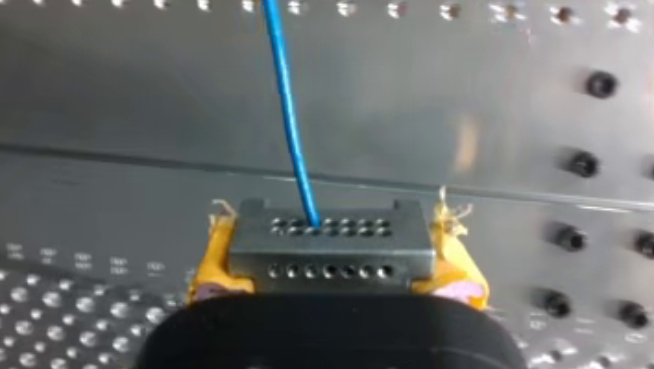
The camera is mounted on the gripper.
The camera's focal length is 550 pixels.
the spot at [575, 336] range from camera - 0.24 m
the spot at [89, 179] range from camera - 0.27 m
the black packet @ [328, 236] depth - not in the image
